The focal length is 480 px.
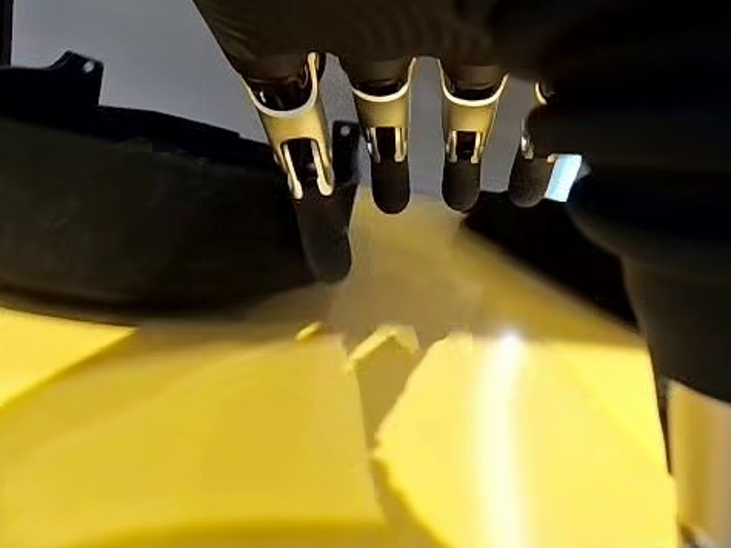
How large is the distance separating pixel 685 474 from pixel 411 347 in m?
0.127

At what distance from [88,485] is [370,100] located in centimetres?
12.8

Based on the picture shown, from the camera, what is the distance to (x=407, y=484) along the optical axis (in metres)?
0.131

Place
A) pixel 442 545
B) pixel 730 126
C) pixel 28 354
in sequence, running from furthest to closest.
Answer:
pixel 28 354 → pixel 442 545 → pixel 730 126

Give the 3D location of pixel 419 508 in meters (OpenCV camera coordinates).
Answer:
(0.014, 0.063, 0.125)

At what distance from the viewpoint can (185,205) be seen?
0.159m

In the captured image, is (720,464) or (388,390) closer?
(720,464)

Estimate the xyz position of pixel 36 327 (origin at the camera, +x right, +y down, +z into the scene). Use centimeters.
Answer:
(-10.3, 1.7, 16.3)

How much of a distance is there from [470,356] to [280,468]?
8.8 centimetres

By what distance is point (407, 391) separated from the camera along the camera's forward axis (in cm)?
16.4

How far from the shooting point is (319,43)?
88 millimetres

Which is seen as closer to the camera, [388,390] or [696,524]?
[696,524]

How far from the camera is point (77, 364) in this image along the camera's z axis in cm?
15.2

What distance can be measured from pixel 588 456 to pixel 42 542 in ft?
0.488

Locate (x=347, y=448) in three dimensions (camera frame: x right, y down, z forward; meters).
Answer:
(-0.005, 0.051, 0.140)

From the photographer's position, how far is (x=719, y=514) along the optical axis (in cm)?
5.9

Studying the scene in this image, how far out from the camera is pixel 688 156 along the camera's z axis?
0.047 m

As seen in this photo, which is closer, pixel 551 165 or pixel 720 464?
pixel 720 464

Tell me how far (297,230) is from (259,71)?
0.207 feet

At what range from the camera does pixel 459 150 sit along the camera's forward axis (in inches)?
6.60

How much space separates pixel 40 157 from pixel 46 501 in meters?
0.096

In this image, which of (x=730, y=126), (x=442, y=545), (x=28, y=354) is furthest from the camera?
(x=28, y=354)

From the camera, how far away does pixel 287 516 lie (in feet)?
0.389
